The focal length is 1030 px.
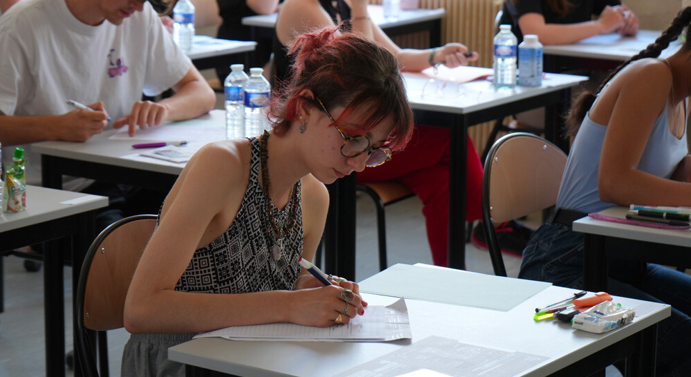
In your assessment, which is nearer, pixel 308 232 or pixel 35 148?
pixel 308 232

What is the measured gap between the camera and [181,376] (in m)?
1.64

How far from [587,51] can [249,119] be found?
1825 millimetres

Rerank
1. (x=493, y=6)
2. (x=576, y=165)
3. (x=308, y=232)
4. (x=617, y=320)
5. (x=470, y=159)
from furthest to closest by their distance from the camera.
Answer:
(x=493, y=6) > (x=470, y=159) > (x=576, y=165) > (x=308, y=232) > (x=617, y=320)

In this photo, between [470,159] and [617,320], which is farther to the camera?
[470,159]

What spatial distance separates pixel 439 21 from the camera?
543 centimetres

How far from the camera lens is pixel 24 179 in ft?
7.12

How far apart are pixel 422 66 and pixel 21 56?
63.6 inches

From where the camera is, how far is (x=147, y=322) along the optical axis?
1.55m

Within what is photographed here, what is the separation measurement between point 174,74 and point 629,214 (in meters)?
1.57

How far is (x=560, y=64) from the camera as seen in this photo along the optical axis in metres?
4.35

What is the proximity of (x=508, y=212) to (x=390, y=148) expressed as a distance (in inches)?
37.0

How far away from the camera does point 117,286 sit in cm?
178

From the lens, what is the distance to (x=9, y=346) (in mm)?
3179

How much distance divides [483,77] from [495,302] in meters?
2.14

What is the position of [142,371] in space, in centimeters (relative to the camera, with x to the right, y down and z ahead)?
(-33, 30, 168)

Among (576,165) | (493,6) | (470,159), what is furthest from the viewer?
(493,6)

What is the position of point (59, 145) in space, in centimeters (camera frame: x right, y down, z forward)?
(-76, -11, 273)

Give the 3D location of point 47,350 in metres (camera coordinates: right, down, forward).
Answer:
(-0.67, 0.36, 2.31)

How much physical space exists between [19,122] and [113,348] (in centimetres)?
80

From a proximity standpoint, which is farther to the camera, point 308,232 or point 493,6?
point 493,6

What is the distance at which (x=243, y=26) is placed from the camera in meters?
5.01

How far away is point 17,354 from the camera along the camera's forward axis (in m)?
3.12
